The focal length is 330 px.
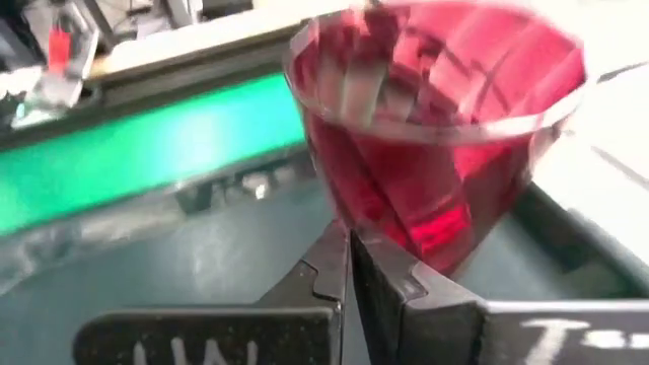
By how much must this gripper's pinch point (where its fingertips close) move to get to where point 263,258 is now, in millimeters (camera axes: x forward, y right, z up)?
(72, -44, -22)

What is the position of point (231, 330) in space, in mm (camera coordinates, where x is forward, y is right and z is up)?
(34, -10, -15)

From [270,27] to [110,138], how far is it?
197 mm

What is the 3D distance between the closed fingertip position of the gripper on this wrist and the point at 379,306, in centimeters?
3.9

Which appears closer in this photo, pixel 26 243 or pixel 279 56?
pixel 26 243

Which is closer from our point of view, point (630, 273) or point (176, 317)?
point (176, 317)

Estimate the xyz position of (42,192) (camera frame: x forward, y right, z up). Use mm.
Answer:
(238, -206, -6)

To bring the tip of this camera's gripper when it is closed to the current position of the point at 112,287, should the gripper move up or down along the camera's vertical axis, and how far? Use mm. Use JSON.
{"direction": "down", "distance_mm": 38}

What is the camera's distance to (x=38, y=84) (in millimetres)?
303

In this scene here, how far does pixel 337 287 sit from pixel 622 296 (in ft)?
0.484

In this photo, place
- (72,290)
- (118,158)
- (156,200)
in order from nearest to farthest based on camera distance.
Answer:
1. (72,290)
2. (156,200)
3. (118,158)

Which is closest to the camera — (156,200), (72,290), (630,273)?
(630,273)

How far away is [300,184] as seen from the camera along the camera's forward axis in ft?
0.705

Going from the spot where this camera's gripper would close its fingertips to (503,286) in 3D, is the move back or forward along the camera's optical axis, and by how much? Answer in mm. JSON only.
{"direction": "forward", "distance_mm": 48}

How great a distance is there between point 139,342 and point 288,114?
24.4 centimetres

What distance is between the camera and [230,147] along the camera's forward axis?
0.806 feet

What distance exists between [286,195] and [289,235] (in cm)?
3.1

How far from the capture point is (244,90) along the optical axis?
29.9 cm

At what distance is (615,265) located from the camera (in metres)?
0.142

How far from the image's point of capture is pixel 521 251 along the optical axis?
0.167 meters

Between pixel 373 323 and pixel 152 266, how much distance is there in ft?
0.505

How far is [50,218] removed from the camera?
0.685 feet

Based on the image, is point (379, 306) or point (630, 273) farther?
point (630, 273)

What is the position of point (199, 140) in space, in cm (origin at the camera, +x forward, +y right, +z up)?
(25.7, -9.8, 3.4)

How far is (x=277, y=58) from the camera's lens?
0.327 m

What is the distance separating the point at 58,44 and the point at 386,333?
0.402m

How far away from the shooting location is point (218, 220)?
0.202 meters
